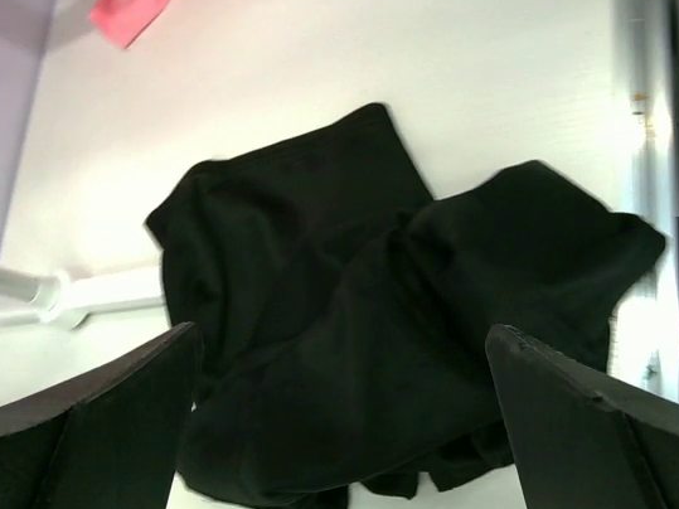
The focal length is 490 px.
<question>Tell me the distance from the camera to the spot at pixel (x=25, y=331). No need to be exact. Say it as you would aloud.</question>
<answer>Fifty-six centimetres</answer>
<question>Need depth of the spot at pixel (x=672, y=69) from the camera. No need to be exact. Say it as you would aloud.</question>
<answer>Twenty-seven centimetres</answer>
<question>How much farther into the scene does the spot at pixel (x=144, y=234) lie than the spot at pixel (x=651, y=415)? No need to be exact. Say it as you would aloud.</question>
<answer>Forty centimetres</answer>
<question>Given 60 centimetres, is the spot at pixel (x=281, y=234) nearer the camera than that? Answer yes or no.</question>
<answer>Yes</answer>
